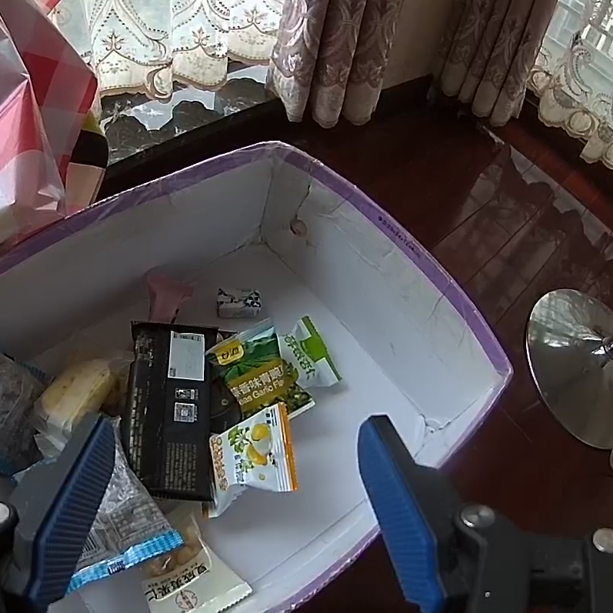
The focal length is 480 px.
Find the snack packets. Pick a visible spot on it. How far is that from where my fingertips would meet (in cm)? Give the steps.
Where the fingertips would meet: at (241, 432), depth ≈ 12.9 cm
Snack packets: at (173, 407), depth ≈ 31.4 cm
Ahead = object depth - fingertip depth = 31.4 - 12.9 = 18.5 cm
Right of the fingertips ≈ -4.5 cm
Down from the fingertips ≈ 3.5 cm
Total distance = sqrt(ahead^2 + right^2 + down^2) = sqrt(18.5^2 + (-4.5)^2 + 3.5^2) = 19.4 cm
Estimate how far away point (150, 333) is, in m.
0.341
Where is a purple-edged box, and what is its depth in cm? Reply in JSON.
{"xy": [423, 276], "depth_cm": 30.4}
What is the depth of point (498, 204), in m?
1.315
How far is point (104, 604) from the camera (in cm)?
26.2
